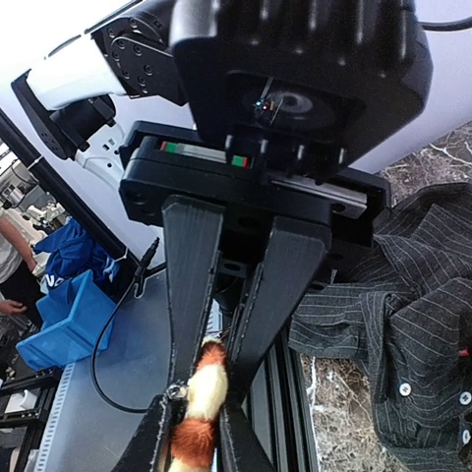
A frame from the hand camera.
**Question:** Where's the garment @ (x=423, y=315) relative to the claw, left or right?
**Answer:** Right

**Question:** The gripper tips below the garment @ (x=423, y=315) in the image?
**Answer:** Yes

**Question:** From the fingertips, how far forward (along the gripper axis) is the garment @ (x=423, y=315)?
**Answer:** 4.4 inches

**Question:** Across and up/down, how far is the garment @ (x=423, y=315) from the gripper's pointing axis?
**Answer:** Right by 7.2 inches, down by 2.6 inches

